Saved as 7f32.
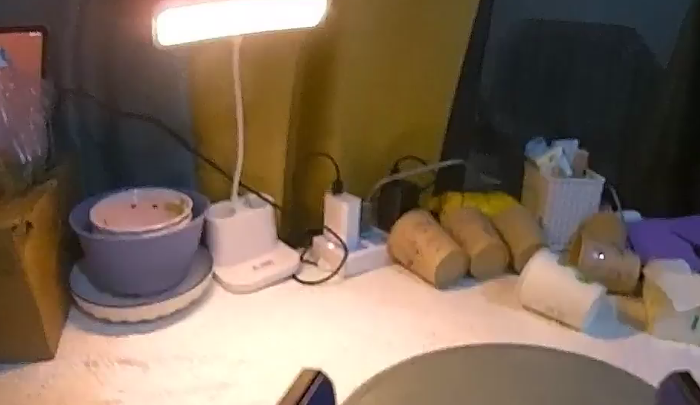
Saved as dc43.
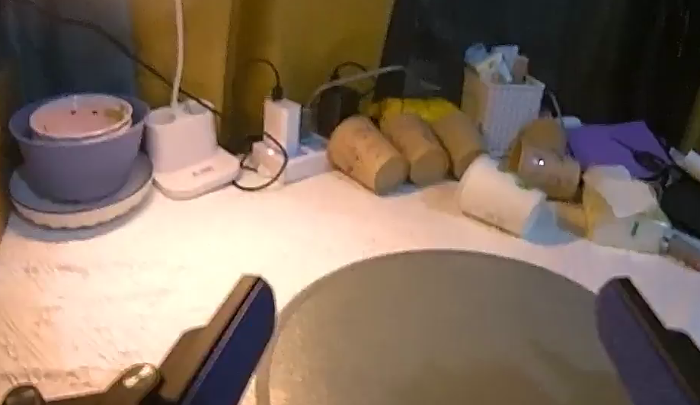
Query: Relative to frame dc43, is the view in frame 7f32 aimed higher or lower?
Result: Higher
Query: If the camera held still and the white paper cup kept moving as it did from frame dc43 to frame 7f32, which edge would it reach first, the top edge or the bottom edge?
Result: The bottom edge
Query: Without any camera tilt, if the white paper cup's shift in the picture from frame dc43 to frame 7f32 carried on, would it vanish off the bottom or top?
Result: Bottom
